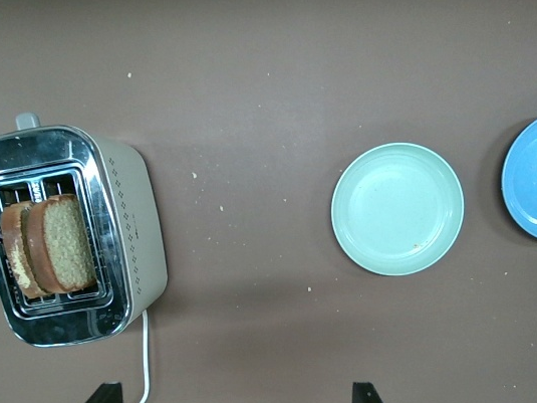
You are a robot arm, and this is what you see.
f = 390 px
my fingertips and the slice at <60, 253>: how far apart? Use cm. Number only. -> 32.5
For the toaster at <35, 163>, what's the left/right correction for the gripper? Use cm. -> left: 24.0
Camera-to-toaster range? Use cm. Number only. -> 42.4
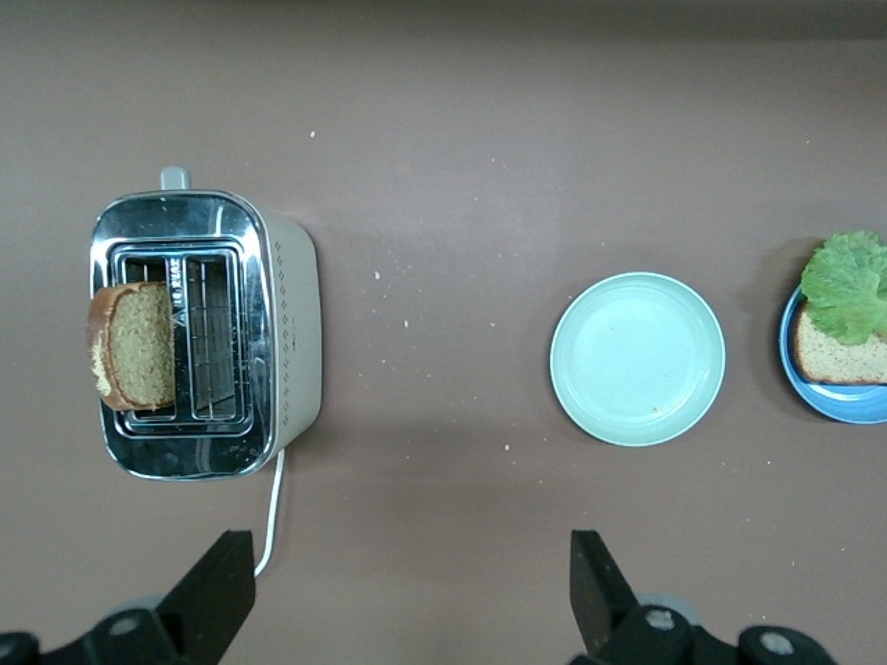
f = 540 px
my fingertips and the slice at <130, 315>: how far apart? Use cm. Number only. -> 36.5
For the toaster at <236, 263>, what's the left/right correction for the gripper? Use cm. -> left: 16.6
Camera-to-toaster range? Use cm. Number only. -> 44.4
